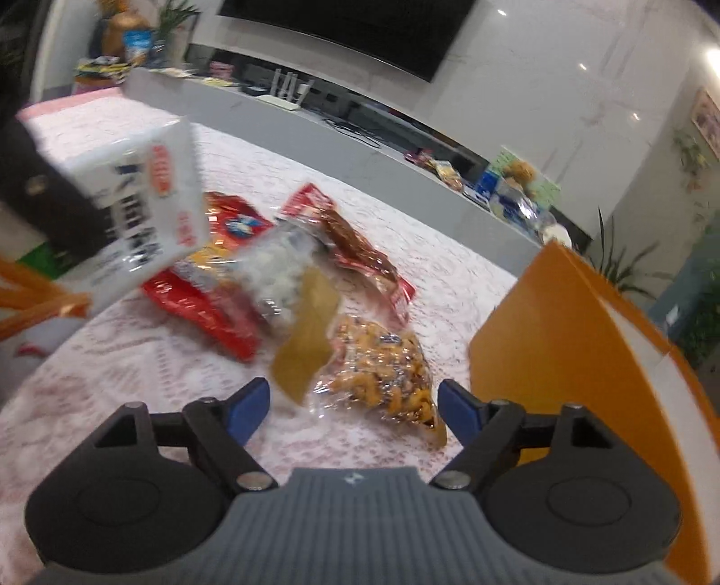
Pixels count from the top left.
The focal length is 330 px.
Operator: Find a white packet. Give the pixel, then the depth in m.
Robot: (149, 202), 0.1 m
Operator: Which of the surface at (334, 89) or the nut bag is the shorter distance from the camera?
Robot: the nut bag
